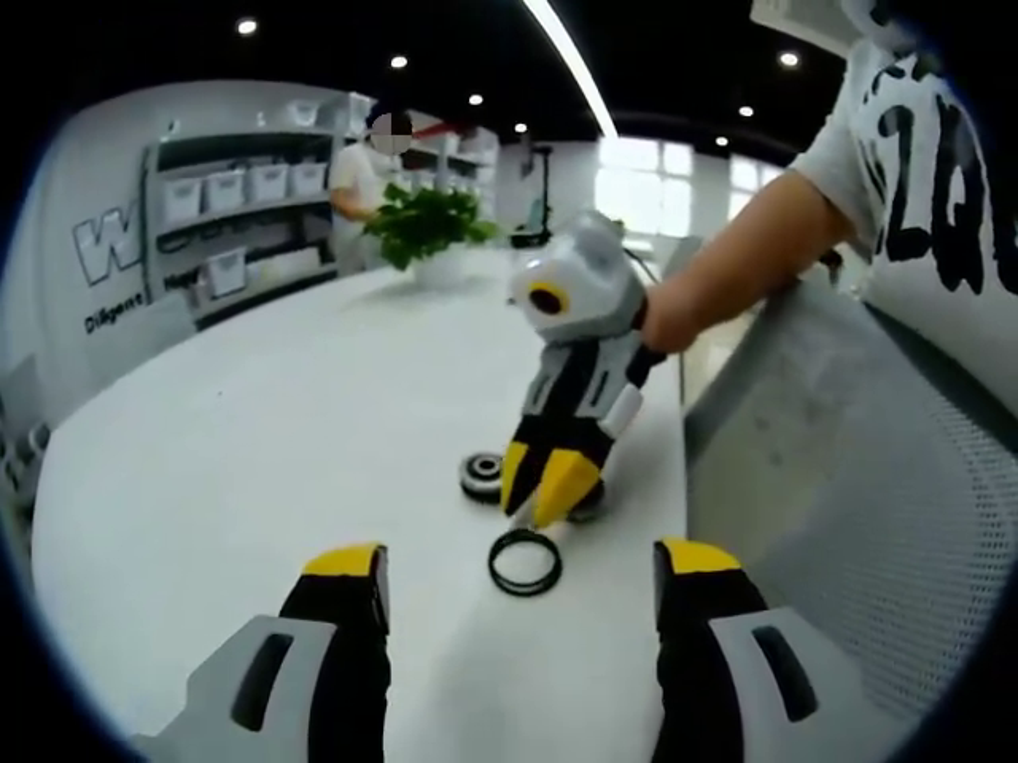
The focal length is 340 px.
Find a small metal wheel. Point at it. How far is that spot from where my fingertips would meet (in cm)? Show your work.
Where the fingertips would meet: at (526, 550), depth ~ 11.6 cm
Small metal wheel: at (482, 468), depth ~ 24.8 cm
Forward = object depth - fingertip depth = 24.8 - 11.6 = 13.2 cm
Right of the fingertips ~ -2.9 cm
Down from the fingertips ~ -0.2 cm
Total distance = sqrt(forward**2 + right**2 + down**2) = sqrt(13.2**2 + (-2.9)**2 + (-0.2)**2) = 13.5 cm
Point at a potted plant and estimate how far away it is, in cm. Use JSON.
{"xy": [422, 223], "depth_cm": 74.7}
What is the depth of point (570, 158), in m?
3.971
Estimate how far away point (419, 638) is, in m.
0.143
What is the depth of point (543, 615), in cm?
16.0
